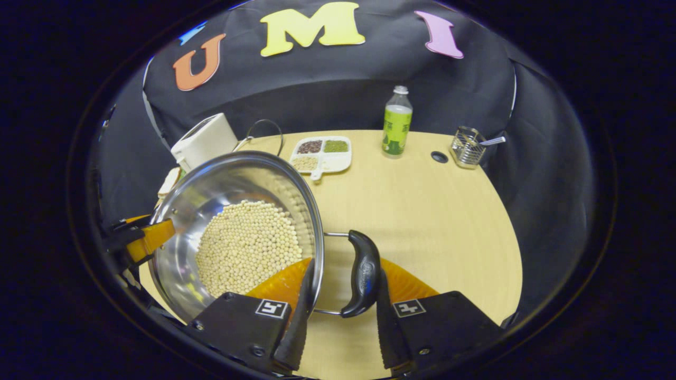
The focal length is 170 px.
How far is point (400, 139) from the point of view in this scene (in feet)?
1.227

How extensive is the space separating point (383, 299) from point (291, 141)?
52.4 centimetres

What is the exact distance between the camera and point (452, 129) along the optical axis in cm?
59.4

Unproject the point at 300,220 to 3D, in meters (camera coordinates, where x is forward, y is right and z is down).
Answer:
(0.193, -0.047, 0.035)

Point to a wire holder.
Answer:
[467,148]

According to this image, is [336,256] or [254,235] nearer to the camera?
[254,235]

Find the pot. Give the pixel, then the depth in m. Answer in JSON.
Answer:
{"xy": [233, 184], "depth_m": 0.220}

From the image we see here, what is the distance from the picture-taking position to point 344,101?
20.08 inches

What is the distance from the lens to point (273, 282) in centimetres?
9.9

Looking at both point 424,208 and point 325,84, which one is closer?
point 424,208

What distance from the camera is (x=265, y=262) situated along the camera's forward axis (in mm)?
176

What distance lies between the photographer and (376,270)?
111 mm

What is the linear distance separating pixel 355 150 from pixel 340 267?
1.143 ft

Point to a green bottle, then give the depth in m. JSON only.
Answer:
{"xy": [396, 124], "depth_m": 0.340}

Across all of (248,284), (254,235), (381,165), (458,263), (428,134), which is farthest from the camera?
(428,134)

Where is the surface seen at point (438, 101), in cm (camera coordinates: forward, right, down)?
(48.9, 39.0, -41.9)

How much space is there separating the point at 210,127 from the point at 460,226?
28.17 inches

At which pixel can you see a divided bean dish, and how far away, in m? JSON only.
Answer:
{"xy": [319, 153], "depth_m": 0.424}

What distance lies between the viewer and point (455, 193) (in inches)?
13.61

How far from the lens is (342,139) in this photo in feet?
1.539

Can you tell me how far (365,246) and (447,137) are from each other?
2.025 feet
